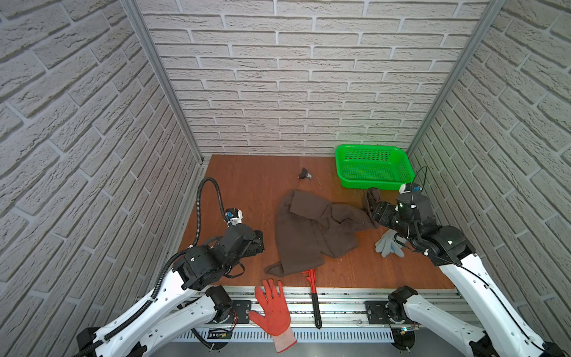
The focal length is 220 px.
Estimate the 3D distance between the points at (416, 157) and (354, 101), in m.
0.506
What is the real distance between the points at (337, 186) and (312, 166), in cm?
19.1
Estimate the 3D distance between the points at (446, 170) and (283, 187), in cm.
75.1
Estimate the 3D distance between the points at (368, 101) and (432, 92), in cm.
28.5
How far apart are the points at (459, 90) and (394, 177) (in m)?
0.470
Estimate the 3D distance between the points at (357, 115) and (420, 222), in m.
0.725
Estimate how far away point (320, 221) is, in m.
0.951
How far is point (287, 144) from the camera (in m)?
1.212
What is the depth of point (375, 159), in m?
1.236
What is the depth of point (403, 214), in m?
0.520
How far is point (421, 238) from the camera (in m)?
0.482
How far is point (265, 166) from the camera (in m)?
1.217
